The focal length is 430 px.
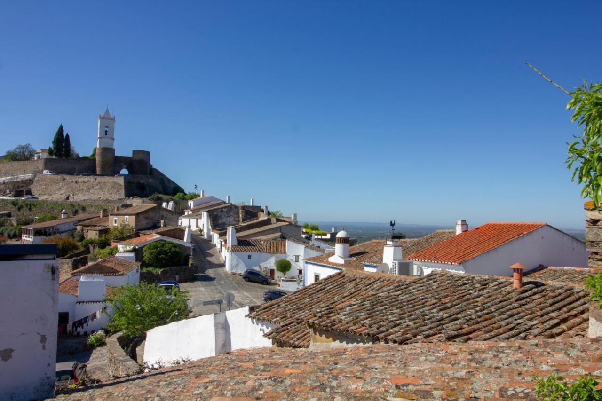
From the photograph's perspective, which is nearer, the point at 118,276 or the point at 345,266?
the point at 345,266

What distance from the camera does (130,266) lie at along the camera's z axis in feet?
90.1

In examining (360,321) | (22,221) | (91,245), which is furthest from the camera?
(22,221)

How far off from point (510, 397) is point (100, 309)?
23.0 m

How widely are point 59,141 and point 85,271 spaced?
5854cm

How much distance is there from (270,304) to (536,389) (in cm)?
802

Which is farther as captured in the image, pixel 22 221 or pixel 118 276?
pixel 22 221

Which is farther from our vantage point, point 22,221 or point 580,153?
point 22,221

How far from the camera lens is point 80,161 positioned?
232 feet

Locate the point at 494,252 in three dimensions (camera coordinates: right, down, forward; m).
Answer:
(5.60, 1.50, 12.61)

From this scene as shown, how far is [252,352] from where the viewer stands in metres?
8.23

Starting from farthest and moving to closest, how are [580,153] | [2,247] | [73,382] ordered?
[73,382], [2,247], [580,153]

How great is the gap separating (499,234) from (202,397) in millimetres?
12124

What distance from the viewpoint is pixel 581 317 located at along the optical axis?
6293mm

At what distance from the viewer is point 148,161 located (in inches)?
2854

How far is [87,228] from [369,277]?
1711 inches

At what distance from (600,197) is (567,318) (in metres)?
4.14

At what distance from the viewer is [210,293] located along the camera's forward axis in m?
28.2

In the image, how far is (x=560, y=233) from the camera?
14555 mm

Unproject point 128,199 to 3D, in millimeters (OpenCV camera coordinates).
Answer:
(-24794, -135, 62531)

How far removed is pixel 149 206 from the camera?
165 ft

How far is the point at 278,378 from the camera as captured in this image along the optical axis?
456 cm

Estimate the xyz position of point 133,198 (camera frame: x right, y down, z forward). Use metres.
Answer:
(-24.24, -0.27, 62.84)
